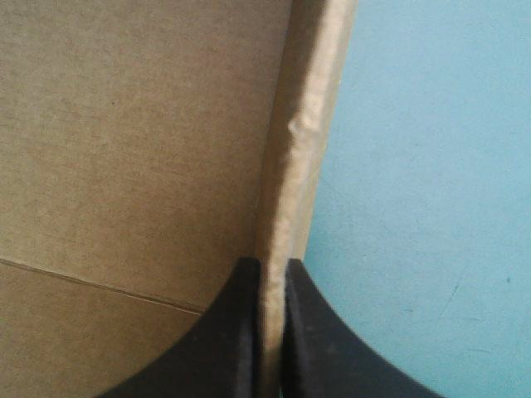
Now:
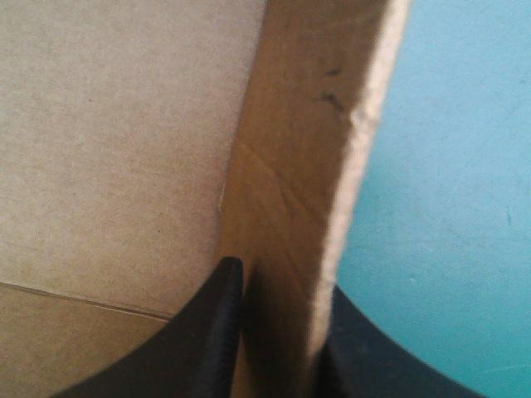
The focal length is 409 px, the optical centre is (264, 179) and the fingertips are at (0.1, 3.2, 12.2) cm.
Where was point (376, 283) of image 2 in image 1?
[342, 260]
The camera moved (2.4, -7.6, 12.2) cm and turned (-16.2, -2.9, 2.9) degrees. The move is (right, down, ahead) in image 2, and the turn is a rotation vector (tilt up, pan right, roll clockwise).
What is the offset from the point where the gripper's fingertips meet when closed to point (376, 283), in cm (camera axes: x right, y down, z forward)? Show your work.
In image 1: (342, 260)
Lens distortion: small
Without the rotation = (342, 260) rotated by (16.2, 2.9, -2.9) degrees = (364, 139)
Disparity in y = 139 − 283 = -144 px
Pixels from centre = 139 − 179 = -40 px
Depth = (focal length × move down − pixels from centre × move ahead) / disparity = (409 × (-7.6) − (-40) × 12.2) / (-144) = (-3108.4 − (-488)) / (-144) = -2620.4 / (-144) = 18.2 cm
Right of the camera = (x − centre x) × depth / focal length = (376 − 264) × 18.2 / 409 = 5.0 cm
Down from the camera = (y − centre y) × depth / focal length = (283 − 179) × 18.2 / 409 = 4.6 cm
From the fingertips = (right, down, depth) − fingertips = (5.0, 4.6, 18.2) − (0.1, 3.2, 12.2) = (4.9, 1.4, 6.0) cm
Is that point where the fingertips would close? no
